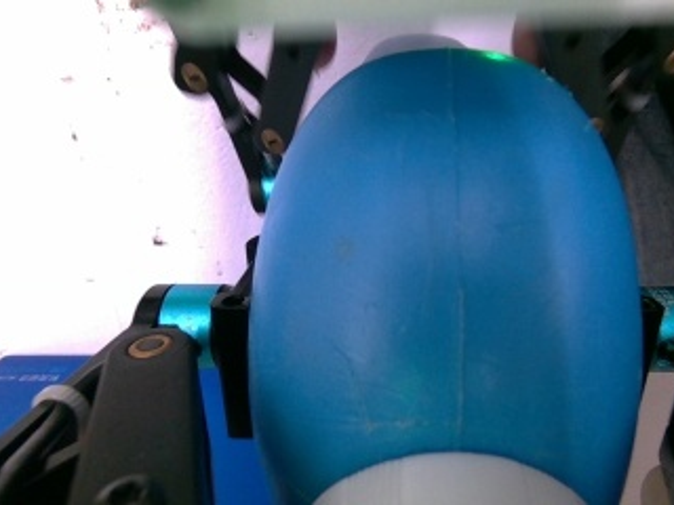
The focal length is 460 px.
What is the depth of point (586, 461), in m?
0.060
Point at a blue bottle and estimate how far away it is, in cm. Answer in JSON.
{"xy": [443, 285], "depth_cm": 6.1}
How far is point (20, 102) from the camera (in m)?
0.257
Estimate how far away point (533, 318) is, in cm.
6.1
